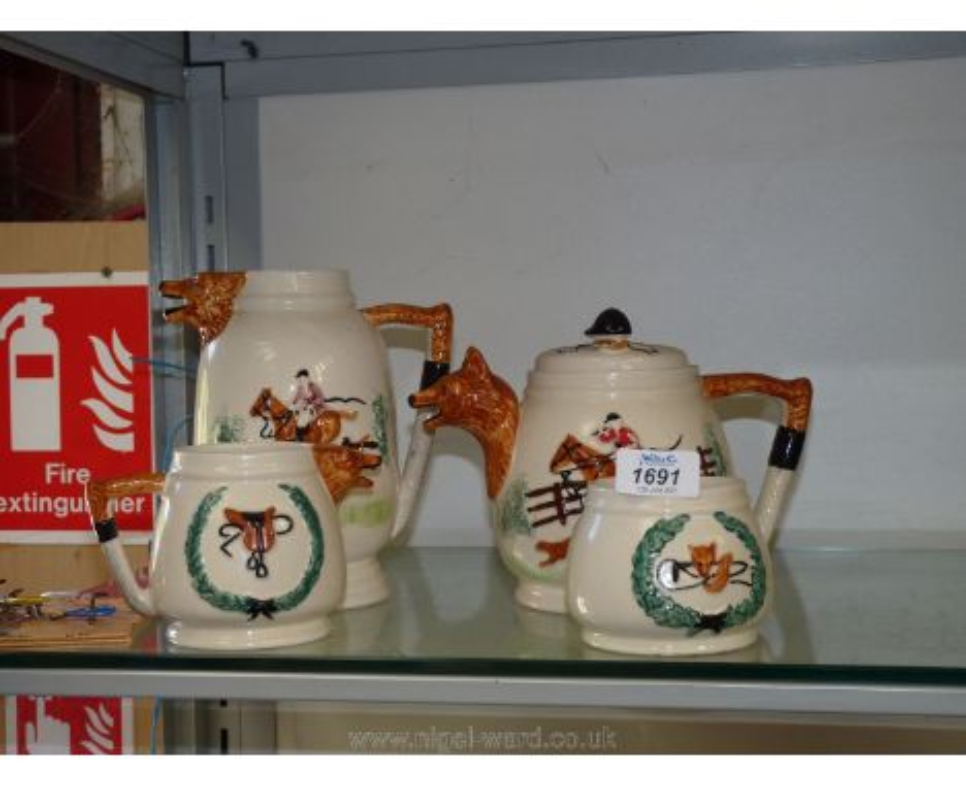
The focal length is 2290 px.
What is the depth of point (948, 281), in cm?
149.4
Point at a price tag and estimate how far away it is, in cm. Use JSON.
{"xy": [657, 473], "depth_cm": 121.8}
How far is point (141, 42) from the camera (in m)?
1.442
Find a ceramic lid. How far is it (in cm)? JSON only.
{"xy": [612, 351], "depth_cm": 132.0}
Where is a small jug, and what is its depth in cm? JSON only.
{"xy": [232, 545], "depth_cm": 122.7}
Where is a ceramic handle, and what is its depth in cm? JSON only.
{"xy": [430, 376], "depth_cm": 139.7}
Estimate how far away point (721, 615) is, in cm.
120.9
